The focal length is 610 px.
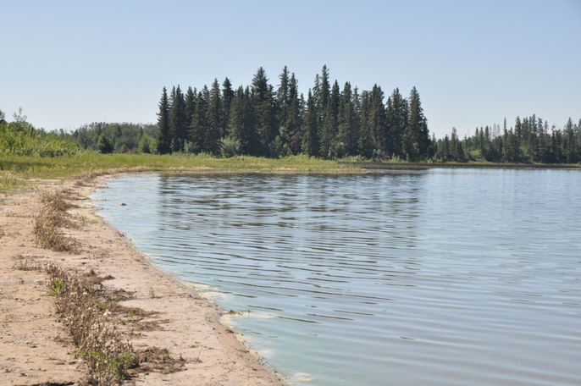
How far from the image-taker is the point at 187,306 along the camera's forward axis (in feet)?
39.5

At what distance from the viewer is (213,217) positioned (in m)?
32.2

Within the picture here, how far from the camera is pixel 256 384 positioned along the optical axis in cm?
795

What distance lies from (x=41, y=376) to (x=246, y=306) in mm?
5935

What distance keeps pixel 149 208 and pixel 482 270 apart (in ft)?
75.7

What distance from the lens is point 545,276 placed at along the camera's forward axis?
677 inches

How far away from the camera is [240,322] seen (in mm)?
11547

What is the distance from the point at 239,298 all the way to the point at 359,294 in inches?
112

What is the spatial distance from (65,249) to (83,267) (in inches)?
89.2

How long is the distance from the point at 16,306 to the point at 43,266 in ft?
13.1

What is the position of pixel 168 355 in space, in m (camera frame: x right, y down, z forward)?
(-1.74, 2.31, 8.62)

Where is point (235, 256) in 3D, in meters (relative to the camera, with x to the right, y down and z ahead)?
(-1.75, 2.05, 19.41)

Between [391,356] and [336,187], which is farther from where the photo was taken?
[336,187]

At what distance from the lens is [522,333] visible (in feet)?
36.6

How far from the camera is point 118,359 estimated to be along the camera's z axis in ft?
25.9

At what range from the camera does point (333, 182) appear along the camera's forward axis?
7506cm

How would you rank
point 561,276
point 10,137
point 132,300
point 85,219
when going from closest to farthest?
point 132,300
point 561,276
point 85,219
point 10,137

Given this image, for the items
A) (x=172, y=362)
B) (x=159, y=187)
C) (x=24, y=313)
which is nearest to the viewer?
(x=172, y=362)

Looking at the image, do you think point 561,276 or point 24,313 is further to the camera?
point 561,276

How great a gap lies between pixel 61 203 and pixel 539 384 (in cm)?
2488

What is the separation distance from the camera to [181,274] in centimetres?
1623

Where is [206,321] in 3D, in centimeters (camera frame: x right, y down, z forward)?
(-154, 234, 1105)
